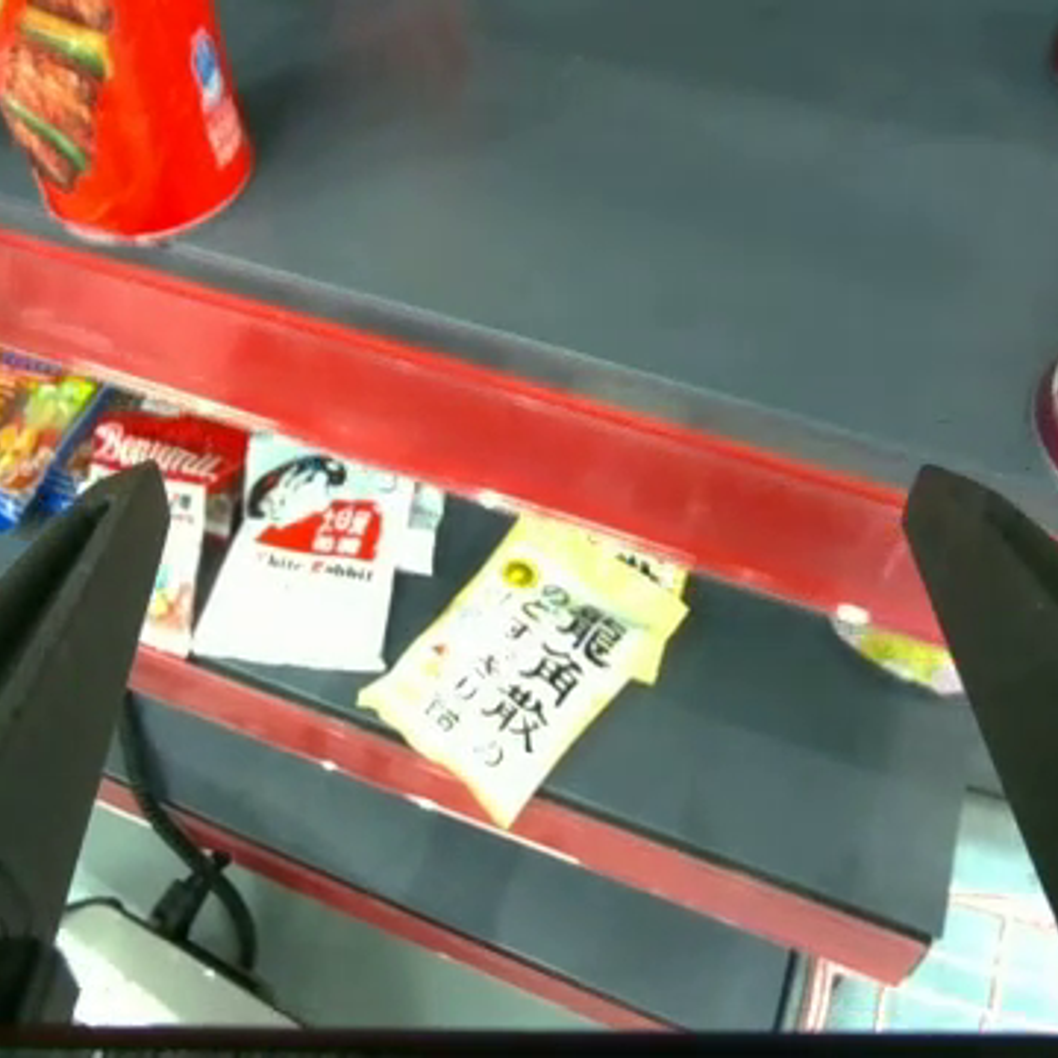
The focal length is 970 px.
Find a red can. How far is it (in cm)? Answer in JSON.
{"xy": [104, 69], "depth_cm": 23.6}
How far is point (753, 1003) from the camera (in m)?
0.896
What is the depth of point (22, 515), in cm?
71.8
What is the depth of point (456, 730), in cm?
61.2
